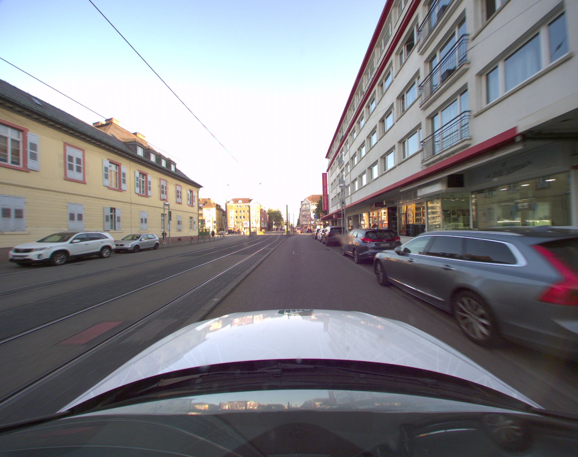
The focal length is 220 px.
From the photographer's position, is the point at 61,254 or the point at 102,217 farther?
the point at 102,217

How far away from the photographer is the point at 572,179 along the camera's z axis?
5.19 meters

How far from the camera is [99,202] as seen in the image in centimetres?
1805

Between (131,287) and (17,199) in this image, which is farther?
(17,199)

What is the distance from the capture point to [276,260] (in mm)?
10290

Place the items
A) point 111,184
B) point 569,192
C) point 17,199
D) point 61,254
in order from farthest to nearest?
1. point 111,184
2. point 17,199
3. point 61,254
4. point 569,192

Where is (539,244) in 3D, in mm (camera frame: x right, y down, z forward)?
(2703, 188, 2376)

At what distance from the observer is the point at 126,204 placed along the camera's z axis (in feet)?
68.5

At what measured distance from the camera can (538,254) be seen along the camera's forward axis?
233cm

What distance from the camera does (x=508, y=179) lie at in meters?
6.57

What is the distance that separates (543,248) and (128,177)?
27.2 m

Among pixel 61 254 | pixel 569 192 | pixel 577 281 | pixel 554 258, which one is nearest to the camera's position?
pixel 577 281

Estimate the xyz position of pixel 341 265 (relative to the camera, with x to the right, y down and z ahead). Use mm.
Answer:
(1970, 1559, 8884)

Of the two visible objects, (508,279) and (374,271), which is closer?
(508,279)

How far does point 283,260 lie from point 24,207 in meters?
16.1

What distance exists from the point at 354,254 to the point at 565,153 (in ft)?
21.4

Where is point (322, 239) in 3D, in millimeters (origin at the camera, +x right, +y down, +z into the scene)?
(2835, 1124, 20554)

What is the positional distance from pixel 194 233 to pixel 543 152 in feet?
120

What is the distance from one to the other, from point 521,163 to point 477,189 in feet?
5.97

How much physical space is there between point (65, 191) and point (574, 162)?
81.8ft

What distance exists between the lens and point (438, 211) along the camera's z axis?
33.3 ft

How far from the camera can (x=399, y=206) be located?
45.6 ft

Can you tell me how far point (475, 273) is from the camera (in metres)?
2.81
